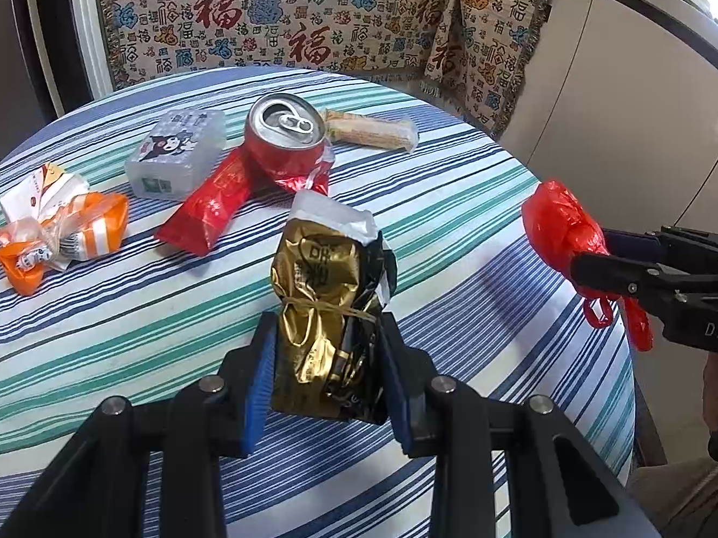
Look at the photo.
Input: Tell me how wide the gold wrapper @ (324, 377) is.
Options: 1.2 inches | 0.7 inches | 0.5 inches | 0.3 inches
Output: 1.2 inches
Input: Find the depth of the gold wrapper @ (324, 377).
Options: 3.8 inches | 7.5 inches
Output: 3.8 inches
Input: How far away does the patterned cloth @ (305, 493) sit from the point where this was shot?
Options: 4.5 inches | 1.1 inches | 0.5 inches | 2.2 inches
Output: 4.5 inches
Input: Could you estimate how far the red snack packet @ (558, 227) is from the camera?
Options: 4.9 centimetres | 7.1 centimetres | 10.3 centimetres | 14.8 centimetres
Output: 14.8 centimetres
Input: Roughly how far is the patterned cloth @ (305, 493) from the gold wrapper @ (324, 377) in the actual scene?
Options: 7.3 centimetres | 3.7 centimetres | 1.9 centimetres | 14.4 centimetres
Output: 7.3 centimetres
